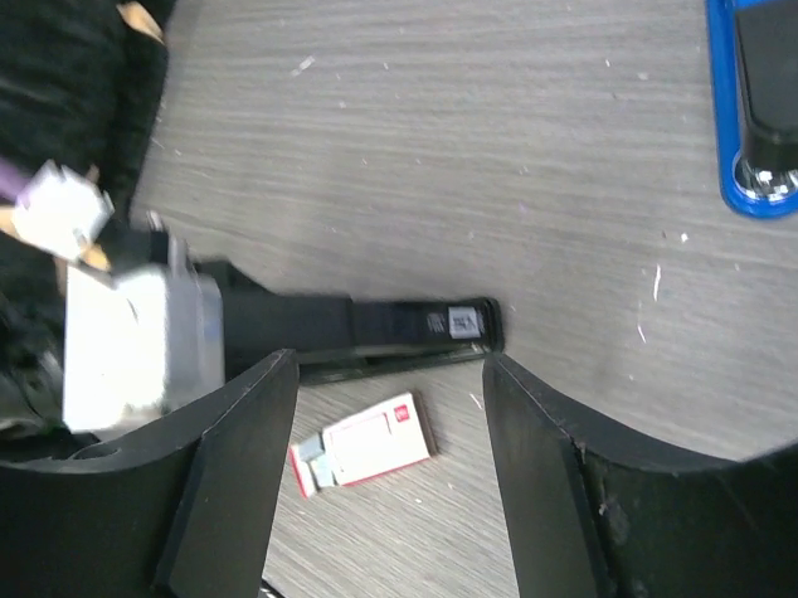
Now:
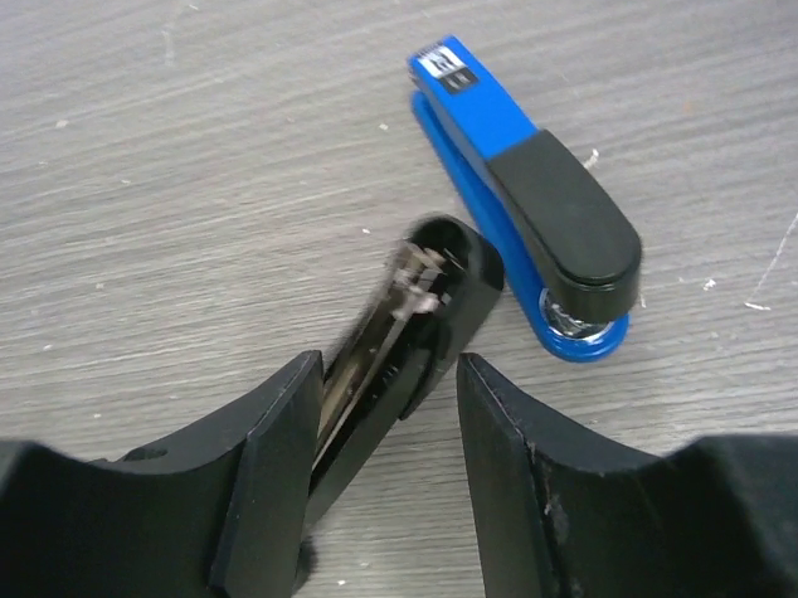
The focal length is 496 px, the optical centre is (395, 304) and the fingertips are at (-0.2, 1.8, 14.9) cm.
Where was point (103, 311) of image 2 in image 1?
[384, 87]
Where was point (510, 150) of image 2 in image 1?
[765, 2]
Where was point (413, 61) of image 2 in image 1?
out of view
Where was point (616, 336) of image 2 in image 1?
out of view
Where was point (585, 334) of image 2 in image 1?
[770, 193]
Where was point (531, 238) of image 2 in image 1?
[743, 89]
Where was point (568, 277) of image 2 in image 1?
[758, 126]
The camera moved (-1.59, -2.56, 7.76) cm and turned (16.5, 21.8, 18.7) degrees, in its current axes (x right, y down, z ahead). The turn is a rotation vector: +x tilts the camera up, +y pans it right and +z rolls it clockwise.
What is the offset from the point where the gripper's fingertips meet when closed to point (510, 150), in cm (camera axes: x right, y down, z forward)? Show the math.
In image 1: (765, 2)
Lens distortion: small
Corrected for the turn = (765, 2) rotated by (-16.5, -21.8, -18.7) degrees = (440, 150)
Parallax in x = 440 - 510 = -70 px
Pixels from centre = 440 - 395 = 45 px
Depth = (focal length * move right - pixels from centre * move ahead) / parallax = (496 * (-1.59) - 45 * 7.76) / (-70) = (-788.64 - 349.2) / (-70) = -1137.84 / (-70) = 16.3 cm
Right of the camera = (x - centre x) * depth / focal length = (510 - 395) * 16.3 / 496 = 3.8 cm
Down from the camera = (y - centre y) * depth / focal length = (150 - 304) * 16.3 / 496 = -5.1 cm
Offset = (right, down, depth) - fingertips = (3.8, -5.1, 16.3) - (-0.2, 1.8, 14.9) = (4.0, -6.9, 1.4) cm
Would closing now pinch that exact spot? no
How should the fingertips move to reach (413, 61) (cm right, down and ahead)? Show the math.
In image 1: out of view, so can't triangulate
Estimated depth ≈ 21.7 cm
Right of the camera = (x - centre x) * depth / focal length = (413 - 395) * 21.7 / 496 = 0.8 cm
Down from the camera = (y - centre y) * depth / focal length = (61 - 304) * 21.7 / 496 = -10.6 cm
Offset = (right, down, depth) - fingertips = (0.8, -10.6, 21.7) - (-0.2, 1.8, 14.9) = (1.0, -12.4, 6.8) cm
Would closing now pinch that exact spot? no
